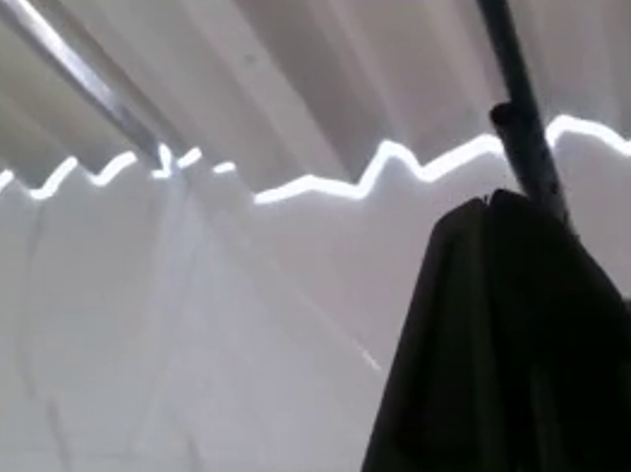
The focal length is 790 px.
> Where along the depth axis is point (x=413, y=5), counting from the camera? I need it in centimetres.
129.3 cm
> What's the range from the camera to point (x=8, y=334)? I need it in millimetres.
1807 mm
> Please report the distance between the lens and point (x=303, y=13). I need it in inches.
54.1 in
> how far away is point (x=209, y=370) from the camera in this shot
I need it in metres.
1.541 m
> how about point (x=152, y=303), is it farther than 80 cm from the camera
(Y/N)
Y
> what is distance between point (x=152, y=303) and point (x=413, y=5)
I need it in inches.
32.3 in
